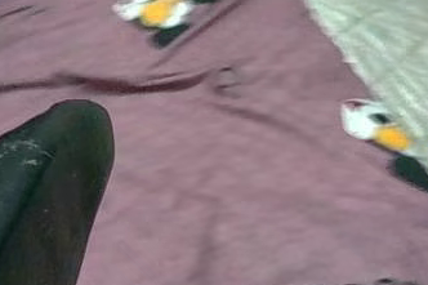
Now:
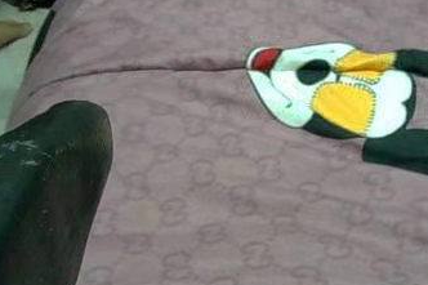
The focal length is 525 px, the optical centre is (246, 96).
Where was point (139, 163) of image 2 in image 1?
out of view
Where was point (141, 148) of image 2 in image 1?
out of view
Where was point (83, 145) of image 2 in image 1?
on the gripper
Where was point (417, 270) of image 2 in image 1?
out of view
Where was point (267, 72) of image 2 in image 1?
out of view
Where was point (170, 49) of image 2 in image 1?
out of view
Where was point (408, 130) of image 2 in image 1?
out of view
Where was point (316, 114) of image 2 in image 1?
out of view
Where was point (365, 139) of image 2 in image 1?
out of view
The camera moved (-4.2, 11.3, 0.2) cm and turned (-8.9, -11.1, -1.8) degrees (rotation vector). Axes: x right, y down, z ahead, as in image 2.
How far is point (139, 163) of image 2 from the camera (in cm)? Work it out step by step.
Same point in image 1: out of view, so can't triangulate
Depth ≈ 26.7 cm
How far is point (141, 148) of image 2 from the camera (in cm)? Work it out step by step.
Same point in image 1: out of view, so can't triangulate
Depth ≈ 27.3 cm
